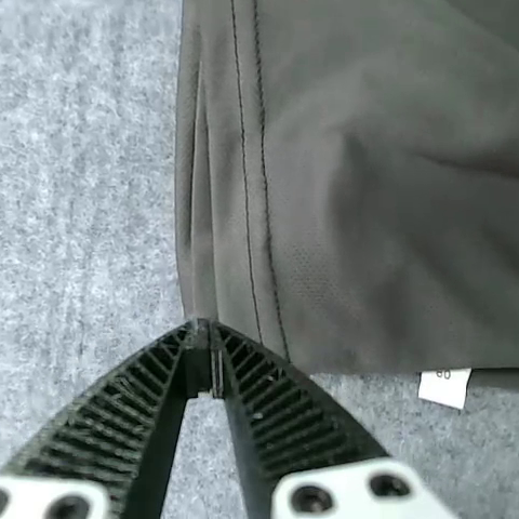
Input: Tell me how far into the scene the small white tag sits, measured from the camera.
A) 16.1 centimetres
B) 32.2 centimetres
Output: A
Input: How wide is the small white tag, so I know how far to open the claw?
Output: 1.5 centimetres.
